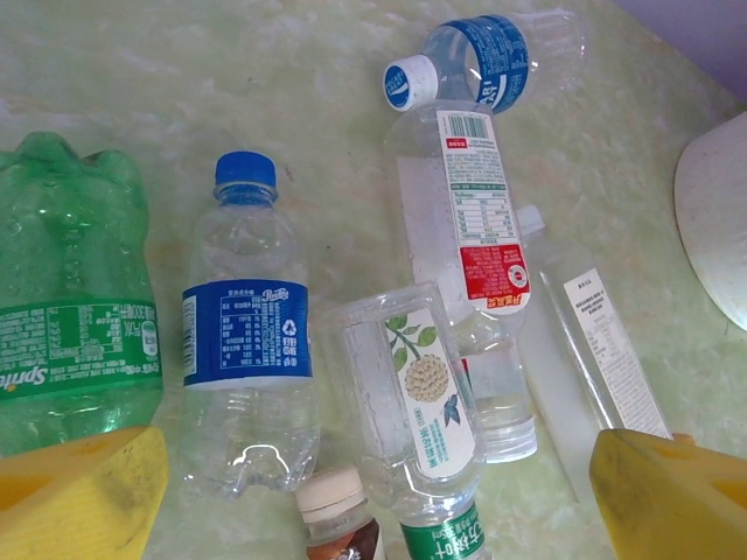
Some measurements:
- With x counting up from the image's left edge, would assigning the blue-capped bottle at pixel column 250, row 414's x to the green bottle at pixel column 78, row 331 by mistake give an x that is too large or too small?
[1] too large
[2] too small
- [1] too large
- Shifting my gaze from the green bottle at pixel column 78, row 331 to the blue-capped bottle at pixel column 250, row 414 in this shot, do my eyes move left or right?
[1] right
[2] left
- [1] right
